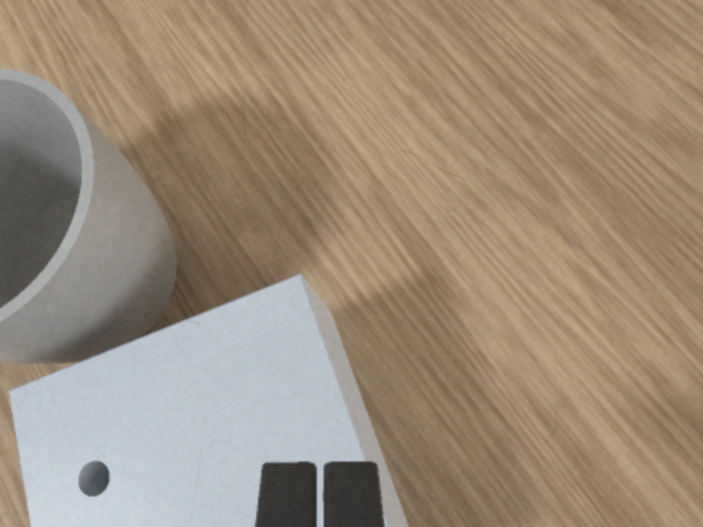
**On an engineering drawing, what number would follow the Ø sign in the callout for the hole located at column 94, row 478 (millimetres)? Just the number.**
9

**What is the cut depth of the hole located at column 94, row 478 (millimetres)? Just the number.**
14

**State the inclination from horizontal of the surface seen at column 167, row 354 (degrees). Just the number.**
0

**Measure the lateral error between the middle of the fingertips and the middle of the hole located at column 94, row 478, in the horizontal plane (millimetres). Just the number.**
70

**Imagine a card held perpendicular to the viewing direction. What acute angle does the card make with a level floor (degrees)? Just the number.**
21

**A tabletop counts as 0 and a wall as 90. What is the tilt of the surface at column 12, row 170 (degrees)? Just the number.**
83

